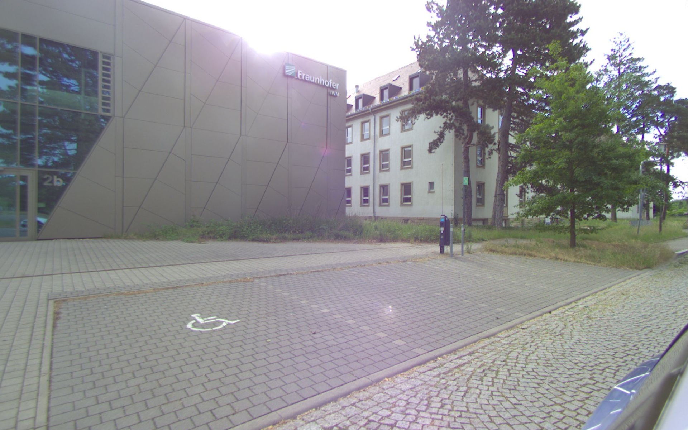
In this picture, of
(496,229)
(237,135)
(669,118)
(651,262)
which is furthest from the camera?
(669,118)

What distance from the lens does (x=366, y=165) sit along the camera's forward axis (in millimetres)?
44087

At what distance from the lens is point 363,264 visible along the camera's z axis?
1000 centimetres

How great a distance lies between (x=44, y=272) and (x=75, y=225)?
743cm

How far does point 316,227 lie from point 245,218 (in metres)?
3.30

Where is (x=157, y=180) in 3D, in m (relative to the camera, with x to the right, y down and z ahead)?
(-8.08, -1.32, 15.84)

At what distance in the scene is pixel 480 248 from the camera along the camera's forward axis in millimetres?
14254

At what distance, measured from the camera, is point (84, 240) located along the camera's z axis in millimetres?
13342

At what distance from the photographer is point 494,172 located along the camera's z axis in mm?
33772

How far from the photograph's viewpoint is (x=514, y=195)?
36.3 metres

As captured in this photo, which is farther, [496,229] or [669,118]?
[669,118]

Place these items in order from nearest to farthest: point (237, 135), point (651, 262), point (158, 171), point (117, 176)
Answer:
point (651, 262)
point (117, 176)
point (158, 171)
point (237, 135)

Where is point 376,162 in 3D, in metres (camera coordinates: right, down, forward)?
(3.85, -4.86, 37.22)

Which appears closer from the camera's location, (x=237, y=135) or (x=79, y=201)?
(x=79, y=201)

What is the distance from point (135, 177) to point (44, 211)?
3324mm

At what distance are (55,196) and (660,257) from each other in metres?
21.3

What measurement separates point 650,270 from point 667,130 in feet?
183

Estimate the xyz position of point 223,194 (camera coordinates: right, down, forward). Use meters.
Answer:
(-5.76, -0.81, 17.65)

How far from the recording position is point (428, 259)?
1132 cm

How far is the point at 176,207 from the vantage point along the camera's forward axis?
16.3m

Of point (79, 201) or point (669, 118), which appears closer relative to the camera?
point (79, 201)

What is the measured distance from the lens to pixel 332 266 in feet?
30.9

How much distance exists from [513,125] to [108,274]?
31093mm
